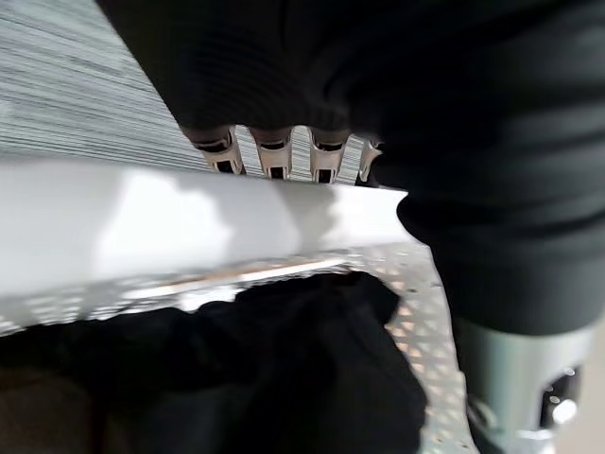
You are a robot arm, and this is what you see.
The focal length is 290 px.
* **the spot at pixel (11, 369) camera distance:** 77 mm
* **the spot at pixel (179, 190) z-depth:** 102 mm
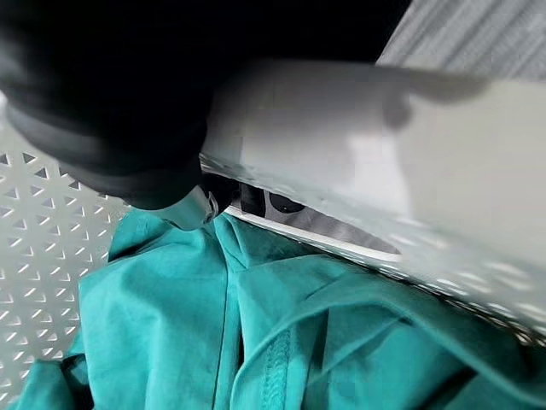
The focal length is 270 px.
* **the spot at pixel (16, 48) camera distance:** 40 mm
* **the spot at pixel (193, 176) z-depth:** 75 mm
